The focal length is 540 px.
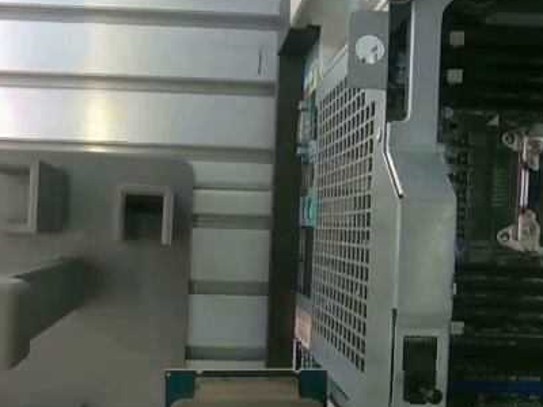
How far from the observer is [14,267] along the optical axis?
296 mm

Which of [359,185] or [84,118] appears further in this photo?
[84,118]

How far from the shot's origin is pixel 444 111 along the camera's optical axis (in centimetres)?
31.3

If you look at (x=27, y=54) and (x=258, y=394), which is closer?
(x=258, y=394)

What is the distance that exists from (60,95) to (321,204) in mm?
168

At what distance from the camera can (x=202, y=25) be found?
322mm

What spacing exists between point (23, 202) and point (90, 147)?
0.165ft

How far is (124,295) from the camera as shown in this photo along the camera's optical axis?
1.004 ft

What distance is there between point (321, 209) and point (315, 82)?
0.222ft

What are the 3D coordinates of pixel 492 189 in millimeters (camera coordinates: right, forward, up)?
(126, 323, 8)

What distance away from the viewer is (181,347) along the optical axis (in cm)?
31.0

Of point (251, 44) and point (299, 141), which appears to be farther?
point (251, 44)

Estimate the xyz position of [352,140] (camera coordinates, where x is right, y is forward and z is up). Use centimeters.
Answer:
(3.1, 21.4, 2.4)

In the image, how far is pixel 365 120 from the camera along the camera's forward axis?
19.5cm

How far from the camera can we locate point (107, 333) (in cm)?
30.4

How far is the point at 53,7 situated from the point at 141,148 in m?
0.098

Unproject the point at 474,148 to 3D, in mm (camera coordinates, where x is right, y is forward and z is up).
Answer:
(114, 320, 31)

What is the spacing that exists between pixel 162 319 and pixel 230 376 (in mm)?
172

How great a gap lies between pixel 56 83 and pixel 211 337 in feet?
0.579

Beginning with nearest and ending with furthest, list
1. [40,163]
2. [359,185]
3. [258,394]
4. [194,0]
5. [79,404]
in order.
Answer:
[258,394] < [359,185] < [40,163] < [79,404] < [194,0]

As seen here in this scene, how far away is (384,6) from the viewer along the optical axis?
0.586 ft

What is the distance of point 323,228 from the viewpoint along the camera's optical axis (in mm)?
254

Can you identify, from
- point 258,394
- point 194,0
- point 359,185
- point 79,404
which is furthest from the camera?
point 194,0
